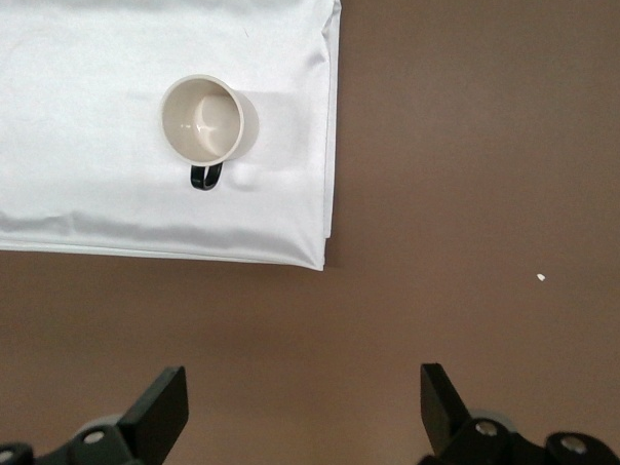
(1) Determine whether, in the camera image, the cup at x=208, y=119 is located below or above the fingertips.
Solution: Above.
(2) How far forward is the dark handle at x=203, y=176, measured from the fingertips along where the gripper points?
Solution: About 33.7 centimetres.
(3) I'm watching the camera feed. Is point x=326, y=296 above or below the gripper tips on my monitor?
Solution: Above.
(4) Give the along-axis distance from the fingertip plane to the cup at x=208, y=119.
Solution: About 36.2 centimetres.
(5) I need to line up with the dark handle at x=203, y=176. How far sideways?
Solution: Left 14.2 centimetres.
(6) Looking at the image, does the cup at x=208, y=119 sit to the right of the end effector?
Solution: No.
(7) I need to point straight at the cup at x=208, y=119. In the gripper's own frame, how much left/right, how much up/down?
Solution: Left 14.1 centimetres, up 15.5 centimetres.
